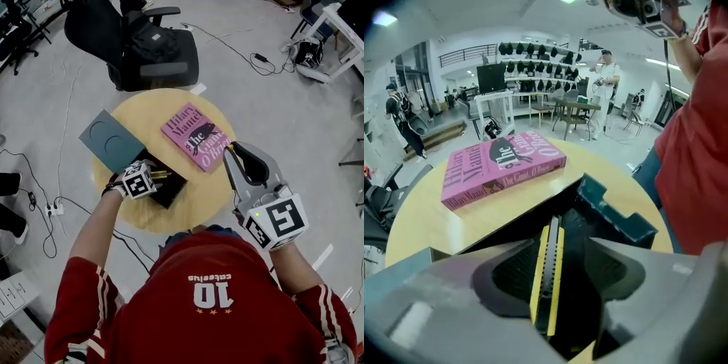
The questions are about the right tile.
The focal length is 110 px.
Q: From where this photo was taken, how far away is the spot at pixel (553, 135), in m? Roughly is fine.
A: ~1.96 meters
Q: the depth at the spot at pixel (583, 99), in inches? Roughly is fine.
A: ~51 inches
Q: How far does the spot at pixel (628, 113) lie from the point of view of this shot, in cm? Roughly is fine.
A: ~308 centimeters
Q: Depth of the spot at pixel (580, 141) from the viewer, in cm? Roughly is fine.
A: ~181 centimeters
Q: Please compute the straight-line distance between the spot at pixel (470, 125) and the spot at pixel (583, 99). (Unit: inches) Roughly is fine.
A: ~113 inches
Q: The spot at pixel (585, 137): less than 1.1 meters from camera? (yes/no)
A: no
